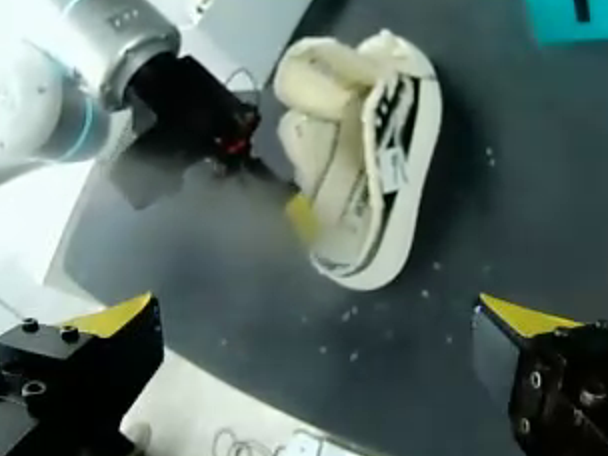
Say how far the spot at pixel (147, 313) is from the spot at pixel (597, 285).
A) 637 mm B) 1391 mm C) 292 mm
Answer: C
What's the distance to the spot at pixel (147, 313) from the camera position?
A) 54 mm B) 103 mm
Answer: B
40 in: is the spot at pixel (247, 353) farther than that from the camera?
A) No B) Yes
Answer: A
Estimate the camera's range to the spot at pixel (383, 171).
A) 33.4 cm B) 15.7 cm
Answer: A
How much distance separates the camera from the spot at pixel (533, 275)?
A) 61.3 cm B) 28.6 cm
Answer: B
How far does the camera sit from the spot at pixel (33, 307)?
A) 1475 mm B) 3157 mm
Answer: A
